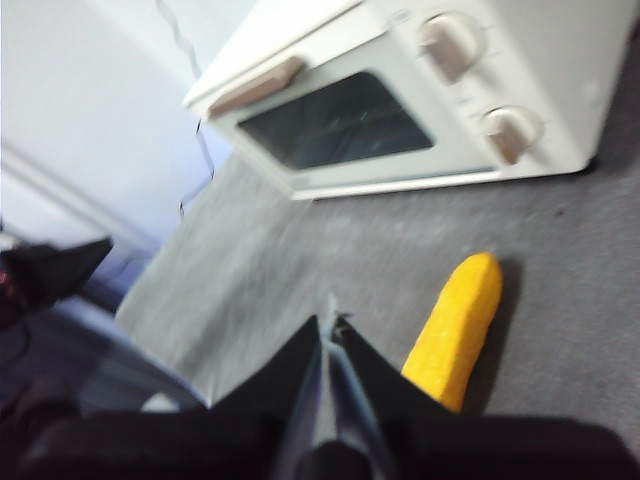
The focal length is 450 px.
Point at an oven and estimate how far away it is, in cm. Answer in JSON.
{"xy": [400, 111], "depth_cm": 33.0}
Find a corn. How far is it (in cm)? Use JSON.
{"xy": [455, 331], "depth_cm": 29.4}
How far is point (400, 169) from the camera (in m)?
0.40
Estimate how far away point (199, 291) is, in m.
0.67
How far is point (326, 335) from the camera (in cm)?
11.7
